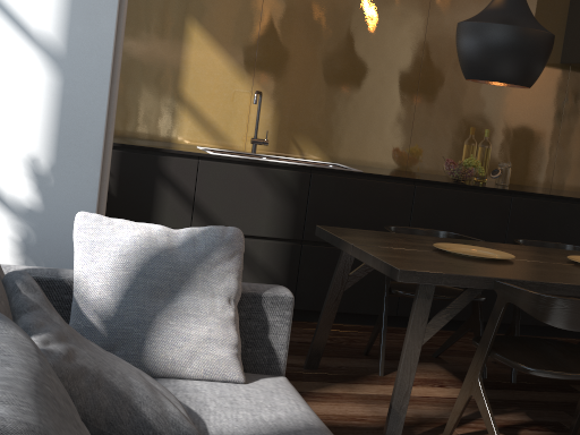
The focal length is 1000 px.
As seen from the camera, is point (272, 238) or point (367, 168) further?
point (367, 168)

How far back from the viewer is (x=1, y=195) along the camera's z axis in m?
3.12

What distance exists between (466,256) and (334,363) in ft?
3.37

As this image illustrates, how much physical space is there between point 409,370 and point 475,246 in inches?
38.2

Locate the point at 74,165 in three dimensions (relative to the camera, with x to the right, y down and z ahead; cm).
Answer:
(-66, -16, 316)

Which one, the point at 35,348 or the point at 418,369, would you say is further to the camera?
the point at 418,369

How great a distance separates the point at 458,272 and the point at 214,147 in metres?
2.76

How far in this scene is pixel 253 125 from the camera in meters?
6.18

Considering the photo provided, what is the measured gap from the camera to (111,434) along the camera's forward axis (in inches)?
80.9

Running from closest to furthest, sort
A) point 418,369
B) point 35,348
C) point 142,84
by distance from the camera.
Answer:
point 35,348
point 418,369
point 142,84

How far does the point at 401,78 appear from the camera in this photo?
6.38m

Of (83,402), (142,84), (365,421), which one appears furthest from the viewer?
(142,84)

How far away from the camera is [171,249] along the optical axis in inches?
110

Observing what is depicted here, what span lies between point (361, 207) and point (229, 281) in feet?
9.63

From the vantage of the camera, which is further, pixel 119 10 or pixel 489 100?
pixel 489 100

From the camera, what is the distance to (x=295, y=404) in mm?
2659

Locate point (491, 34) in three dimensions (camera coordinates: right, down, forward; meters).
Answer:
(0.81, -0.73, 3.98)

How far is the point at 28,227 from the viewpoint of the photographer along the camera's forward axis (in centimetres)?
315

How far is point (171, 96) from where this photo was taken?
6.04m

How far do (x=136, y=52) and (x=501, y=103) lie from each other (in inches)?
93.8

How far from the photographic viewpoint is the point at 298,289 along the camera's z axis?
223 inches

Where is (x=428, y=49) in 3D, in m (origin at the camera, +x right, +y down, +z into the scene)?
(0.89, -1.08, 6.40)

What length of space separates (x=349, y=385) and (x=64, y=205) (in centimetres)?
181
